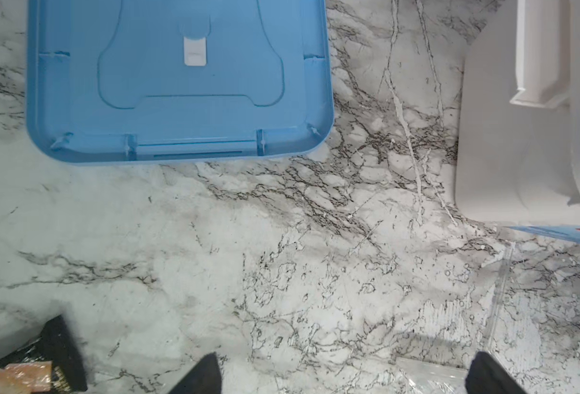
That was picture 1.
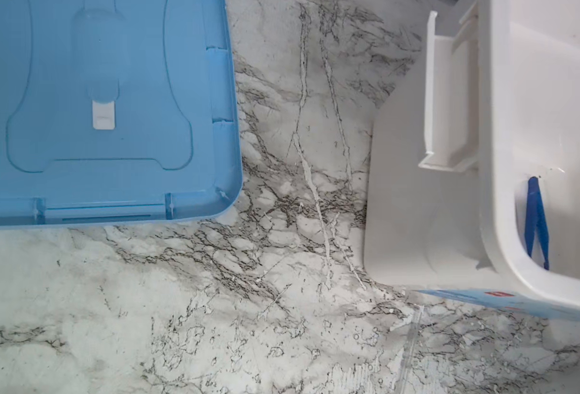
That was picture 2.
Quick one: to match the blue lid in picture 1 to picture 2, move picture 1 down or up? down
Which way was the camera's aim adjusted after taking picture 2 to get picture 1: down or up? down
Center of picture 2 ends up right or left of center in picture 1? right
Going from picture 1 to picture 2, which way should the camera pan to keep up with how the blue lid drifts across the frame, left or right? left
